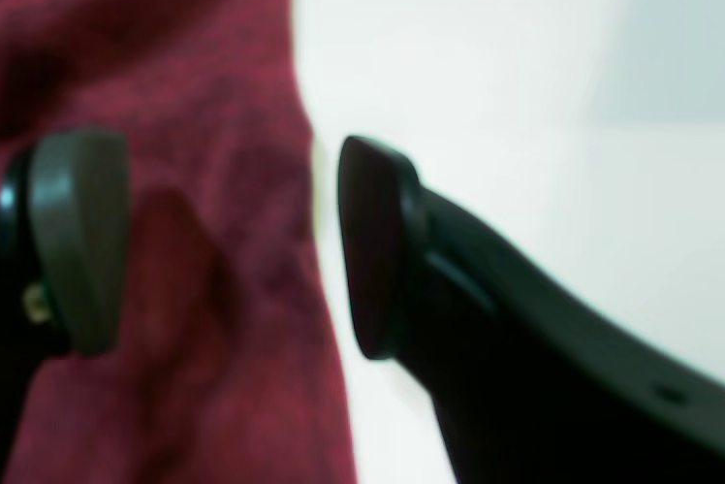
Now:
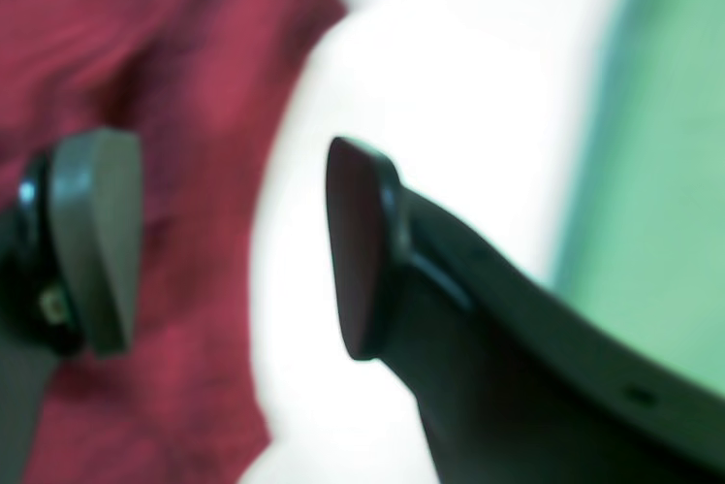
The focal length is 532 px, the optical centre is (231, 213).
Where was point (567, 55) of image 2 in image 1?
out of view
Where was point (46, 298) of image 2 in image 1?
on the gripper
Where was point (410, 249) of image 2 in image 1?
on the gripper
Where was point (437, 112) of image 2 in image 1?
out of view
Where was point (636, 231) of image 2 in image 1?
out of view
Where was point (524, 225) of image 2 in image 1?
out of view
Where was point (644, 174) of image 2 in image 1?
out of view
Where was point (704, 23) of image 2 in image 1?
out of view
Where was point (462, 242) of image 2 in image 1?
on the gripper
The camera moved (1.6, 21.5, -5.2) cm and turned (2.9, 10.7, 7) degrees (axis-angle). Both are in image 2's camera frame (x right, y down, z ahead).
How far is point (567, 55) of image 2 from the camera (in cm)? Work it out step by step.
Match in image 1: out of view, so can't triangulate
Depth ≈ 21.7 cm
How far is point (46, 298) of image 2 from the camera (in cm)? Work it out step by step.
Match in image 1: it moves with the camera, so can't triangulate
Depth ≈ 8.7 cm
